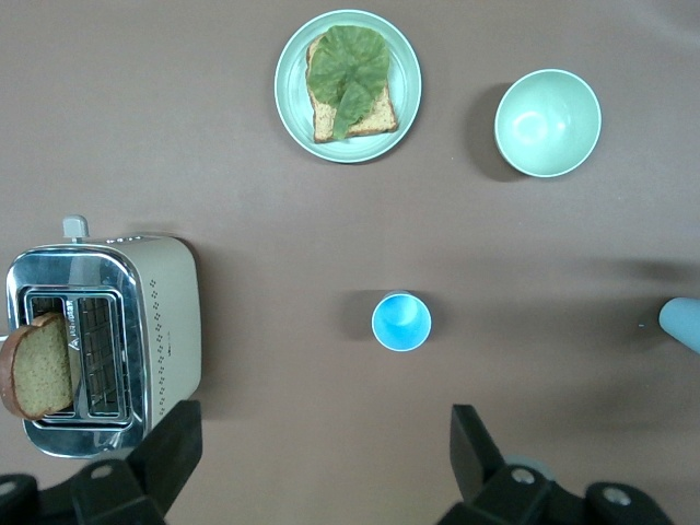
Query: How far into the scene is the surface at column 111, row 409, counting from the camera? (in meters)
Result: 0.491 m
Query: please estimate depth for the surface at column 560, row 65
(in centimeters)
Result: 58.4 cm
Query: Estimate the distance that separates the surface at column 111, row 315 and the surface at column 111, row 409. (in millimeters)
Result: 117 mm
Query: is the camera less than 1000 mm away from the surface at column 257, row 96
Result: Yes
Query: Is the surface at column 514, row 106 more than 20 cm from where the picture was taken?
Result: Yes
